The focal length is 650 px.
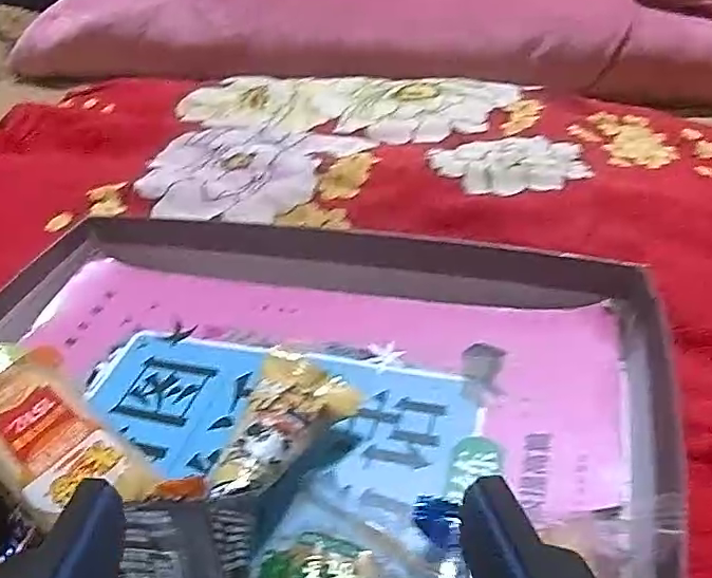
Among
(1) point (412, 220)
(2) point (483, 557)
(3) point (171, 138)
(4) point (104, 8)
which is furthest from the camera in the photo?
(4) point (104, 8)

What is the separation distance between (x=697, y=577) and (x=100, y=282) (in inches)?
12.53

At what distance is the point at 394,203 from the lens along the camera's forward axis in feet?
1.270

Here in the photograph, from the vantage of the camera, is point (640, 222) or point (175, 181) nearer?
point (640, 222)

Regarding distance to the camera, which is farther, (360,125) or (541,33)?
(541,33)

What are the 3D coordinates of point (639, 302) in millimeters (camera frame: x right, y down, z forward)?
(127, 5, 271)

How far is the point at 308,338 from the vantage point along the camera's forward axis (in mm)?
296

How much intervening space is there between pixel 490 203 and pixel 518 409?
0.502 ft

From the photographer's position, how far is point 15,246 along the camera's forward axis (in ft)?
1.263

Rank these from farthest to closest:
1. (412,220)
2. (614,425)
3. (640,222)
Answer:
1. (412,220)
2. (640,222)
3. (614,425)

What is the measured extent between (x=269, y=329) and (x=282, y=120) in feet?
0.926

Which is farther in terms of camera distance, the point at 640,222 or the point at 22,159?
the point at 22,159

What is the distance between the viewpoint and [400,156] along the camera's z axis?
411 mm

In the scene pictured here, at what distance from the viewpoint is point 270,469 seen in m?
0.200

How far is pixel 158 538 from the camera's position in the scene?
14.9 centimetres

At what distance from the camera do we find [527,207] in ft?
1.186

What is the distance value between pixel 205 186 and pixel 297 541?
0.307 metres

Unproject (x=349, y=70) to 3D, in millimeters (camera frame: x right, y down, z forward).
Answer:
(-4, -217, 619)

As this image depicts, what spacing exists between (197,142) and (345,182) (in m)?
0.144

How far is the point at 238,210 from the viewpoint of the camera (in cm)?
41.1

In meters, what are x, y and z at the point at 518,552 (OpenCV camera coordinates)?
(0.024, 0.038, 0.087)

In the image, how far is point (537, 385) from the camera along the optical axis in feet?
0.853

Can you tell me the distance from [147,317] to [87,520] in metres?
0.236
